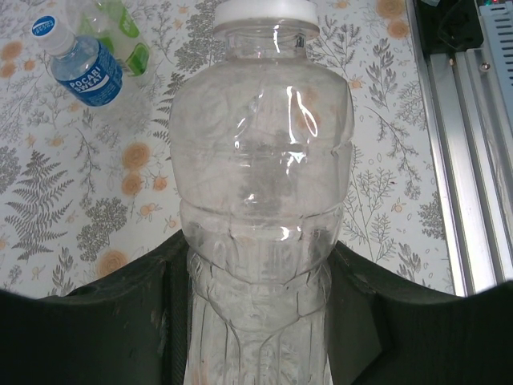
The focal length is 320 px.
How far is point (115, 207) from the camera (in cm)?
40.2
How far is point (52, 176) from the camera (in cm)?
43.2
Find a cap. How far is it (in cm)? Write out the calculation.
Position in the image: (52, 35)
Endpoints: (41, 47), (63, 24)
Apparent size = sqrt((63 - 41)**2 + (47 - 24)**2) = 32 px
Physical size ~ 3.1 cm
Distance from the camera = focal length * physical size / apparent size = 320 * 3.1 / 32 = 31.0 cm
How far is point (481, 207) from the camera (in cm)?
33.7
